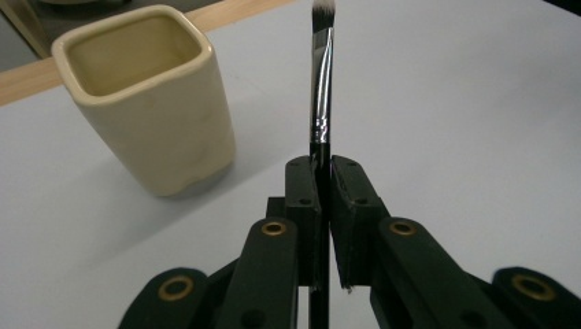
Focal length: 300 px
Less than 4 centimetres between the lens and the thin makeup-type brush at (322, 89)? Format: JSON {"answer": false}
From where this photo was taken, how far away is pixel (437, 58) (cm)? Format: JSON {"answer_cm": 34.3}
which of pixel (354, 207) and pixel (498, 113) does the camera see from farther away
Format: JSON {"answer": "pixel (498, 113)"}
If you stretched a string from pixel (418, 203) straight to the thin makeup-type brush at (322, 89), how long would it be (cm)? Format: JSON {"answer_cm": 17.8}
Relative to the camera, is pixel (87, 300) nearer than pixel (418, 203)? Format: JSON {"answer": true}
Which is closest to the camera between pixel (69, 23) and pixel (134, 122)? Format: JSON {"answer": "pixel (134, 122)"}
